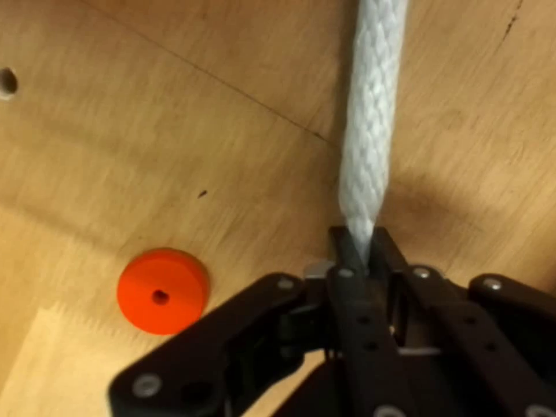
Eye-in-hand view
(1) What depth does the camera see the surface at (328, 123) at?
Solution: 6.5 inches.
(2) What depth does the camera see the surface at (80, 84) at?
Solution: 6.3 inches.
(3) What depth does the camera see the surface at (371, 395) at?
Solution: 2.8 inches.
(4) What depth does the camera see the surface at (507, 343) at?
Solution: 3.5 inches.
